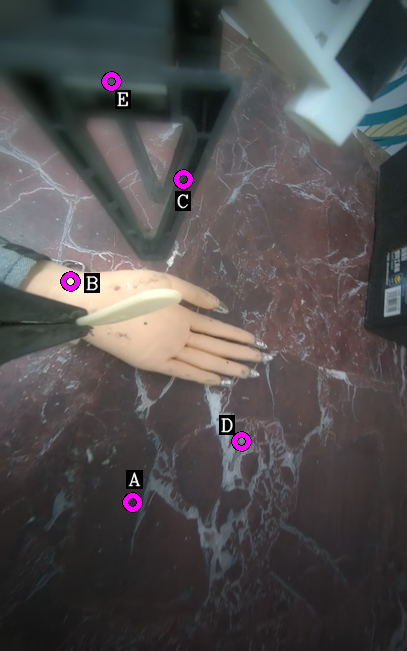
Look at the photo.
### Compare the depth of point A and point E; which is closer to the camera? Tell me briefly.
Point E sits closer.

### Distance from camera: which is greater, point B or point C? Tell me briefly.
Probably point B.

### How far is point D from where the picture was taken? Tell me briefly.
23.7 cm or so.

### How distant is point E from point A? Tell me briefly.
The distance is about 26.1 cm.

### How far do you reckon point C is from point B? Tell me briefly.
approx 12.1 cm

